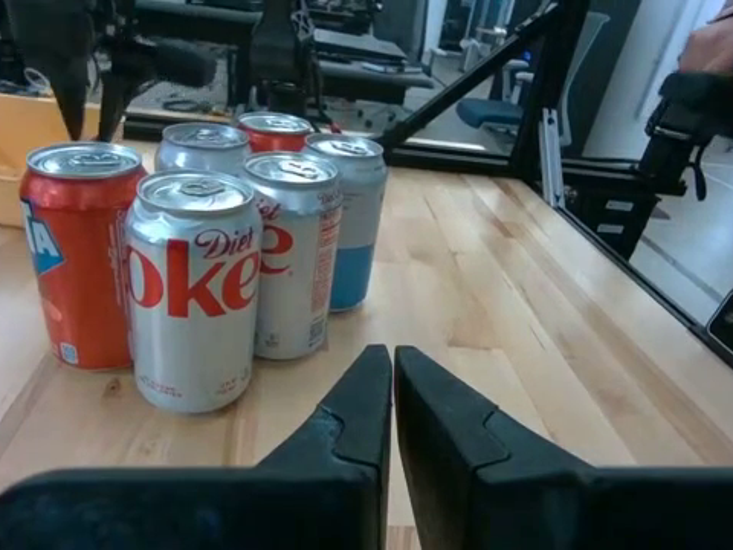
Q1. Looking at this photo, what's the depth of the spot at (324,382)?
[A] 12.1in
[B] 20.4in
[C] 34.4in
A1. A

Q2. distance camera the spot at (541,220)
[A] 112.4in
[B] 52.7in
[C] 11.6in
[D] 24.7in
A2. D

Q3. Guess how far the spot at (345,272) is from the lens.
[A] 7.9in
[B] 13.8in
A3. B

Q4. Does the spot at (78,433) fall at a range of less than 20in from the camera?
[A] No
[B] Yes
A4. B

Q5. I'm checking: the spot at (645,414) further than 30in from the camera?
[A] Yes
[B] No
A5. B

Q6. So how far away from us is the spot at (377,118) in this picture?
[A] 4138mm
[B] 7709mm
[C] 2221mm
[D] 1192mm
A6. D

